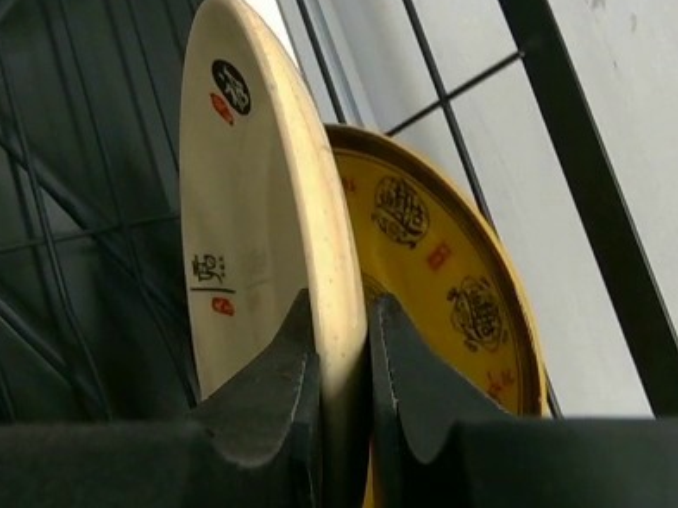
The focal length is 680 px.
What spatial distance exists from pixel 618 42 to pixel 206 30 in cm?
22.0

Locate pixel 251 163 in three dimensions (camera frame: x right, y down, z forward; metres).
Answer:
(-0.026, -0.027, 0.204)

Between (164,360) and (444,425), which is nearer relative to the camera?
(444,425)

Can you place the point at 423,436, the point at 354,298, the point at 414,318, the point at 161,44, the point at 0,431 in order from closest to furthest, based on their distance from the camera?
the point at 0,431
the point at 423,436
the point at 354,298
the point at 414,318
the point at 161,44

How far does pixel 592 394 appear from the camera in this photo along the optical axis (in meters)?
0.352

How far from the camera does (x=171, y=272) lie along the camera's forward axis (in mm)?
281

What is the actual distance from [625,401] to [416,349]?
0.270 meters

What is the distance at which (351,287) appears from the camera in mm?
114

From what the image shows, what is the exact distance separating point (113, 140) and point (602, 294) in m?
0.247

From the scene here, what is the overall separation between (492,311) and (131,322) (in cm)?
14.7

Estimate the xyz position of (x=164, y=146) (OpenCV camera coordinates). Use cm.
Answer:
(-7.6, -4.7, 29.5)

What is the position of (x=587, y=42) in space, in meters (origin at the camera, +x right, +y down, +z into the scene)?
(0.123, -0.104, 0.325)

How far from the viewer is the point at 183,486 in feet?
0.126

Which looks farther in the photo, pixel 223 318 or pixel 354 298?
pixel 223 318

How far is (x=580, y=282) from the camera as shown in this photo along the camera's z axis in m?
0.349

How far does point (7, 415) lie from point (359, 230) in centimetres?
13.8

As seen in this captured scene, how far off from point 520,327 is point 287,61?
0.095m

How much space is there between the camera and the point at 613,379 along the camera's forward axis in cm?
34.3

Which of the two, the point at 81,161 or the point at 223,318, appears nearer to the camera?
the point at 223,318

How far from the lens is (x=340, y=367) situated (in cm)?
10.9

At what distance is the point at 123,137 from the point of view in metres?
0.287

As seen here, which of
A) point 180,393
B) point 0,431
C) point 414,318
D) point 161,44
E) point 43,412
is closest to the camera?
point 0,431

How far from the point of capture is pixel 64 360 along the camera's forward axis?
254mm
